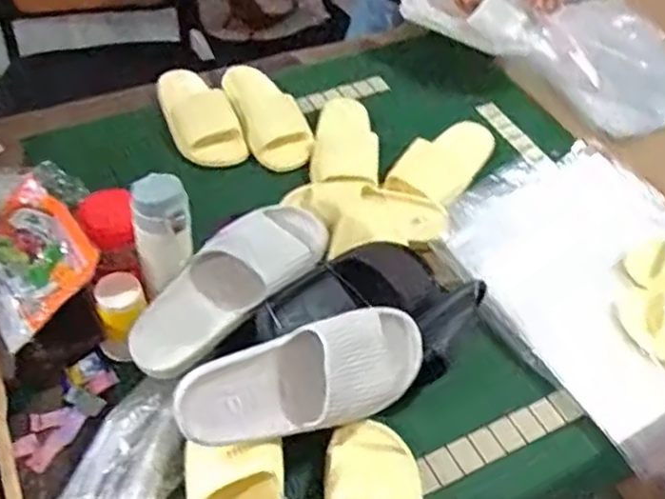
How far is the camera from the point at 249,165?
112.1 centimetres

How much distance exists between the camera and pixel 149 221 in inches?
29.98

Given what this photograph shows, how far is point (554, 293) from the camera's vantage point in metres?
0.959

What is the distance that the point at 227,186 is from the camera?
3.659 ft

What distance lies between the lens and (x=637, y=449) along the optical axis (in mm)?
841

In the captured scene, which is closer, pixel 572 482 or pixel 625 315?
pixel 572 482

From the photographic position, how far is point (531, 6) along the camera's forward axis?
1.224 meters

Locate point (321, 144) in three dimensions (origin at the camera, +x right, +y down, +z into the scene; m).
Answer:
(-0.019, -0.170, 1.117)

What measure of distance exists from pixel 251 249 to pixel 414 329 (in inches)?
8.15

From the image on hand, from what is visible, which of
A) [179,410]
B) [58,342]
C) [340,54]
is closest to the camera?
[179,410]

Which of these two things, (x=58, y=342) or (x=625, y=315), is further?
(x=625, y=315)

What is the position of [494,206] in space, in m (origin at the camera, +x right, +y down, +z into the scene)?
(0.249, -0.067, 1.080)

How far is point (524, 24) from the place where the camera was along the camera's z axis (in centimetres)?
122.3

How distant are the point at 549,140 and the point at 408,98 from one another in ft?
0.915

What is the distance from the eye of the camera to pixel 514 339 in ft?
2.935

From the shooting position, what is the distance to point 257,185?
1119mm

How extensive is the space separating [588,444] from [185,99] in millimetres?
810

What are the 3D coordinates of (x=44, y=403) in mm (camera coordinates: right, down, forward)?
(-339, 181, 797)

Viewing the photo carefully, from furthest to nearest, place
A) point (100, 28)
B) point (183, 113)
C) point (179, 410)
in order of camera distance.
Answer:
point (100, 28) > point (183, 113) > point (179, 410)

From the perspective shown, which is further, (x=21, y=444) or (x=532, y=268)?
(x=532, y=268)

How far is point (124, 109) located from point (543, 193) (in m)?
0.698

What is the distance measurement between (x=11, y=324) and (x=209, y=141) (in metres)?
0.449

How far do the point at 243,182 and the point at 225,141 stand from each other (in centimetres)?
7.1
